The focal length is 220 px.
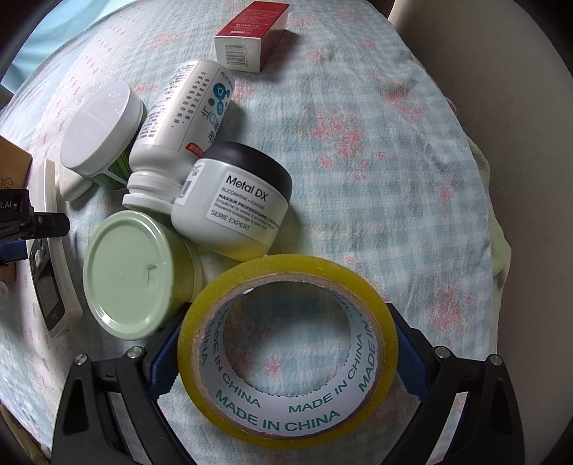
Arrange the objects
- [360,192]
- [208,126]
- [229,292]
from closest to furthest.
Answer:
[229,292]
[208,126]
[360,192]

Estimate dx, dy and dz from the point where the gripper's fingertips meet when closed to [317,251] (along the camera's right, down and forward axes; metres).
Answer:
(0.018, -0.033, 0.004)

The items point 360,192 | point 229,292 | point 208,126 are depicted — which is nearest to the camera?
point 229,292

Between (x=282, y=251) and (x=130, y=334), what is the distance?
0.333 feet

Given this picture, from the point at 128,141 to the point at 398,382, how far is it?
0.248m

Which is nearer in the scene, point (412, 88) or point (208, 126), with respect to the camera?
point (208, 126)

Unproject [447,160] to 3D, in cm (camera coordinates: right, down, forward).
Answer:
(14.2, -7.5, 14.5)

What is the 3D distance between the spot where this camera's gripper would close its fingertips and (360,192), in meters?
0.087

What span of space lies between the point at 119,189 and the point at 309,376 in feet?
0.630

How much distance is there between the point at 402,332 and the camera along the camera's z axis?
83 millimetres

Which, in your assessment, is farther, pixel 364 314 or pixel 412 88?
pixel 412 88

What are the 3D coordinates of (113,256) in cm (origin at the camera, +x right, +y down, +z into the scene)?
(-9.4, 0.6, 9.2)

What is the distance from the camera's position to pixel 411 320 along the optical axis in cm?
13.2

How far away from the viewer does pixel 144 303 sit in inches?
3.58

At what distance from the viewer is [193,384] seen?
7.7 cm

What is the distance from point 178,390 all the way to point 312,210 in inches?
6.09

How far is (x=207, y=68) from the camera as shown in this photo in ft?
0.329

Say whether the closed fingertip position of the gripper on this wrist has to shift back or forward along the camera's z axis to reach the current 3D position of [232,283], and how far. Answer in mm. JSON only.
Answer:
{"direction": "back", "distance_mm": 45}

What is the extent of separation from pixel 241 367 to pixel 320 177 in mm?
133

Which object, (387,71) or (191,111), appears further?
(387,71)

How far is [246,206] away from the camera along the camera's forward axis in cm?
9.1

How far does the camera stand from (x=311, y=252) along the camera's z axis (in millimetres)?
133

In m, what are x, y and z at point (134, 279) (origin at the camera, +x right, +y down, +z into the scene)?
(-0.078, 0.018, 0.092)

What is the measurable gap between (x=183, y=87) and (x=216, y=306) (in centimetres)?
12.4

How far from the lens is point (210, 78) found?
10.3 cm

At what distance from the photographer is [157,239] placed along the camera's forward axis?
94mm

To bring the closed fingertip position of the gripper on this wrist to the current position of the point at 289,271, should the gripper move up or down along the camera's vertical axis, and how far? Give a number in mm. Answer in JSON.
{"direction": "up", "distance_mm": 26}
